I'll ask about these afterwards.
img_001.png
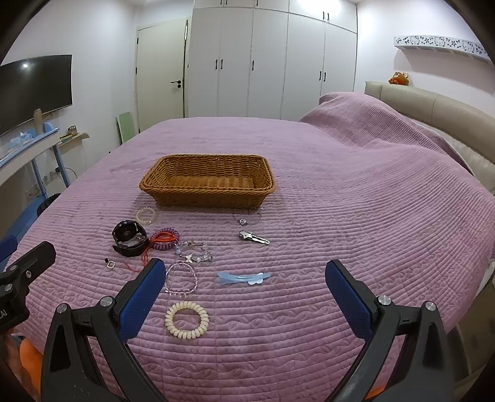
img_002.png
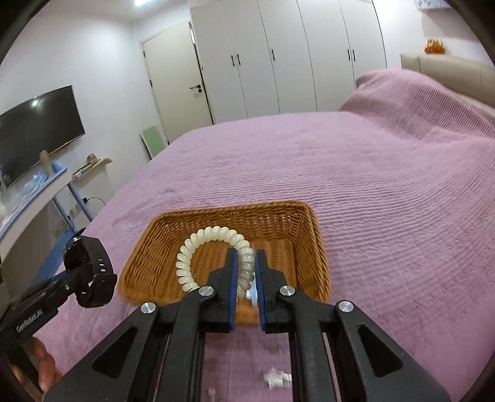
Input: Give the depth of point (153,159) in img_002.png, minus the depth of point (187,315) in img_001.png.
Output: 69.8 centimeters
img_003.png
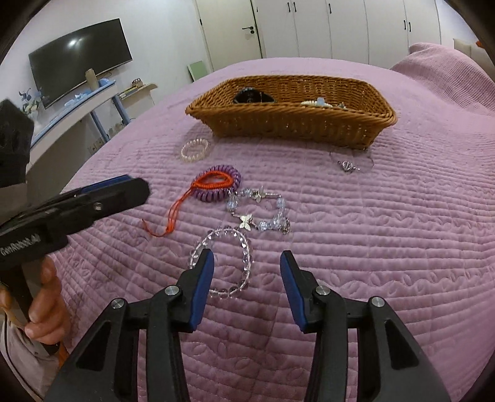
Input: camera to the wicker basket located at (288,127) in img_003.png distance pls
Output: roughly 22.9 centimeters
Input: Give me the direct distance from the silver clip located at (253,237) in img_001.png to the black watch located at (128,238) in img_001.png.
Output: roughly 23.5 centimeters
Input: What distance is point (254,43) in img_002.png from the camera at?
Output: roughly 139.5 centimeters
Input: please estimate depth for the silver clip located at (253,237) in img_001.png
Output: roughly 34.3 centimeters
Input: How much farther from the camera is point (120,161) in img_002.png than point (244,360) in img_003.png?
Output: 171.4 centimeters
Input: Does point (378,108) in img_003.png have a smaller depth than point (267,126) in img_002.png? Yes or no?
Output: yes
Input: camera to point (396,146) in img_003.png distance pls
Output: roughly 21.3 centimeters
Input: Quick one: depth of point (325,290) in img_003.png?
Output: roughly 7.2 centimeters
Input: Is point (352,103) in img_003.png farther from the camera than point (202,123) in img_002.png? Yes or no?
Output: no
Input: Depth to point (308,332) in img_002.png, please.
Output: roughly 5.3 centimeters
